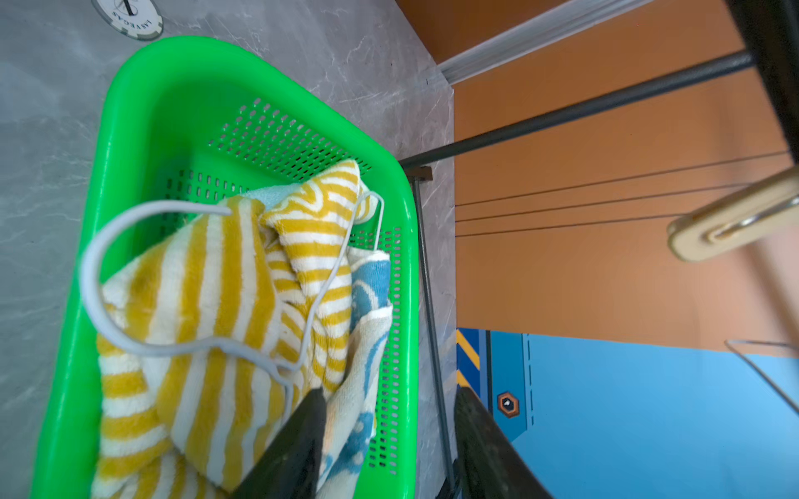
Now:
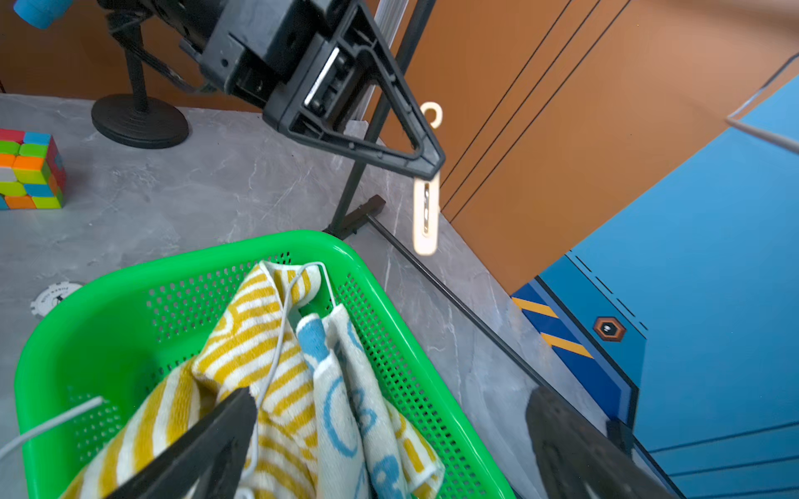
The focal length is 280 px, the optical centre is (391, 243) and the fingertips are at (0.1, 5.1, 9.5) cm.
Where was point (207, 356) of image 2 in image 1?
[290, 220]
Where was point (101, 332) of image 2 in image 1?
[189, 99]
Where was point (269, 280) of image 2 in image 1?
[357, 187]
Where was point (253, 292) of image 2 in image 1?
[345, 188]
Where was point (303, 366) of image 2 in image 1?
[350, 291]
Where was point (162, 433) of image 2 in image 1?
[250, 281]
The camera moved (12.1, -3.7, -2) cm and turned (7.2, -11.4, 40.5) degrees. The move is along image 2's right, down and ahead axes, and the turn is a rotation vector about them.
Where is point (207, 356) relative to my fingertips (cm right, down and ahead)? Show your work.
Same point in image 1: (290, 220)
Lens distortion: small
With the camera's turn undone = (290, 220) rotated by (-7.2, 11.4, -40.5) degrees = (365, 303)
Disparity in x = 365 - 207 = 158 px
Pixels from centre = 365 - 391 = -26 px
Depth = (focal length * move right - pixels from centre * move ahead) / disparity = (280 * 12.1 - (-26) * (-2)) / 158 = (3388 - 52) / 158 = 3336 / 158 = 21.1 cm
Right of the camera ≈ -13.8 cm
Down from the camera ≈ 8.0 cm
Offset = (right, down, depth) - fingertips = (-13.8, 8.0, 21.1) - (0.1, 5.1, 9.5) = (-13.9, 2.9, 11.6) cm
If I closed now, would that point be between the fingertips? no
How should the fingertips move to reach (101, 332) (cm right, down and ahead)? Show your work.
Same point in image 1: (189, 99)
Lens distortion: small
With the camera's turn undone = (189, 99) rotated by (-7.2, 11.4, -40.5) degrees = (238, 275)
Disparity in x = 238 - 101 = 137 px
Pixels from centre = 238 - 391 = -153 px
Depth = (focal length * move right - pixels from centre * move ahead) / disparity = (280 * 12.1 - (-153) * (-2)) / 137 = (3388 - 306) / 137 = 3082 / 137 = 22.5 cm
Right of the camera ≈ -23.4 cm
Down from the camera ≈ 6.7 cm
Offset = (right, down, depth) - fingertips = (-23.4, 6.7, 22.5) - (0.1, 5.1, 9.5) = (-23.5, 1.6, 13.0) cm
If I closed now, would that point be between the fingertips? no
